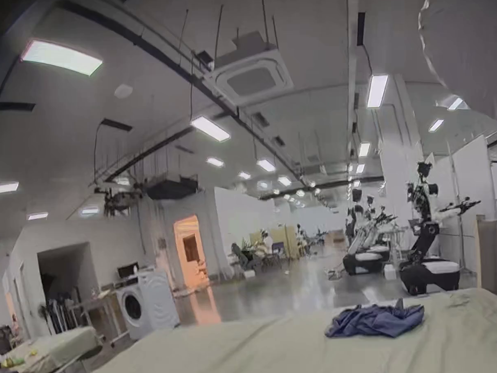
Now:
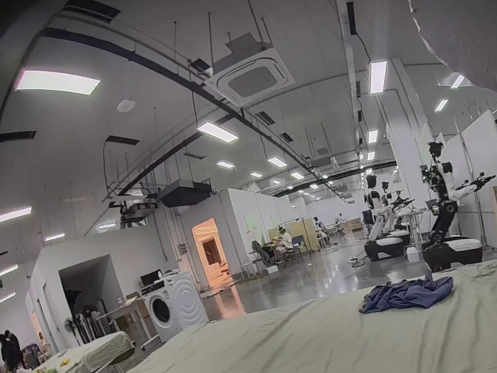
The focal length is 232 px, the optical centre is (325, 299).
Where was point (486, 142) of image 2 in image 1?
[475, 166]
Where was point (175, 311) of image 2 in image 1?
[147, 309]
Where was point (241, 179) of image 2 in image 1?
[229, 178]
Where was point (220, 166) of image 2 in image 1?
[210, 163]
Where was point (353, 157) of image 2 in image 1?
[343, 168]
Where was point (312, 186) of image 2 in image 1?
[299, 192]
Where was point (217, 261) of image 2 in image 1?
[196, 259]
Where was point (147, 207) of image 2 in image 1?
[132, 196]
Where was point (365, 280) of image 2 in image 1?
[340, 294]
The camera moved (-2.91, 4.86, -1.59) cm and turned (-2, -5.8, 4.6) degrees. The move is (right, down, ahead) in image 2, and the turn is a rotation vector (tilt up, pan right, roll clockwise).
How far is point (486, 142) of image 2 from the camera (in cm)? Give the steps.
Same point in image 1: (475, 166)
Lens distortion: too large to triangulate
Depth ≈ 190.4 cm
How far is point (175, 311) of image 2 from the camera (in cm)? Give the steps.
Same point in image 1: (147, 309)
Lens distortion: too large to triangulate
Depth ≈ 252.8 cm
